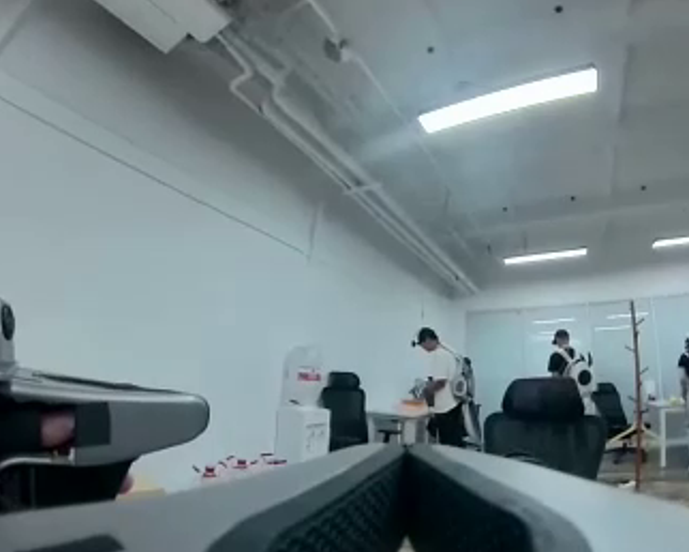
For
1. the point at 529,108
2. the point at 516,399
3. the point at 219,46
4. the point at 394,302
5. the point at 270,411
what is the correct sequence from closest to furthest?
the point at 516,399
the point at 219,46
the point at 270,411
the point at 529,108
the point at 394,302

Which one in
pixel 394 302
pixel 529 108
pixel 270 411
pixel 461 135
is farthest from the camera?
pixel 394 302

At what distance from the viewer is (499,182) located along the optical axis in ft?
12.572

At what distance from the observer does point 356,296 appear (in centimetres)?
336.9

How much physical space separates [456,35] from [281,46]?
1321 mm

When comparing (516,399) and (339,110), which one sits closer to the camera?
(516,399)

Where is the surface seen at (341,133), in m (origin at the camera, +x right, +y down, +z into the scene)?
(-0.065, -1.483, 3.240)

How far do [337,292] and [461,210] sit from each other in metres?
2.584

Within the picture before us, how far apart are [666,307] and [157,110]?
645.1cm

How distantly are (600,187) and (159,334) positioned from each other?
509.2cm

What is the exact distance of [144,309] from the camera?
5.806 feet

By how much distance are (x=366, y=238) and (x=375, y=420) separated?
2.017 meters

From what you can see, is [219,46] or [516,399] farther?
[219,46]

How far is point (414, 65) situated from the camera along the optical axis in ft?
7.965

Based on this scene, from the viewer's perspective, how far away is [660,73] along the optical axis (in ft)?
5.798

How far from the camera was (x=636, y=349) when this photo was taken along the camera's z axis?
69.85 inches

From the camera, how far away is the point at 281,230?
2.679 m

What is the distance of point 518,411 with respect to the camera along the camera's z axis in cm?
114.8

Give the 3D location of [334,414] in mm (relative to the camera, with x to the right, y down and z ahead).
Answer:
(-108, 1180, 2645)

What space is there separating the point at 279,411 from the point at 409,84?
2.963m

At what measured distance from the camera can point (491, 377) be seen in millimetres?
4811

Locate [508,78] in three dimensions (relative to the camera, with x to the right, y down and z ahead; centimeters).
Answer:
(136.1, -177.3, 233.1)

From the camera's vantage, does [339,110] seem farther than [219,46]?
Yes
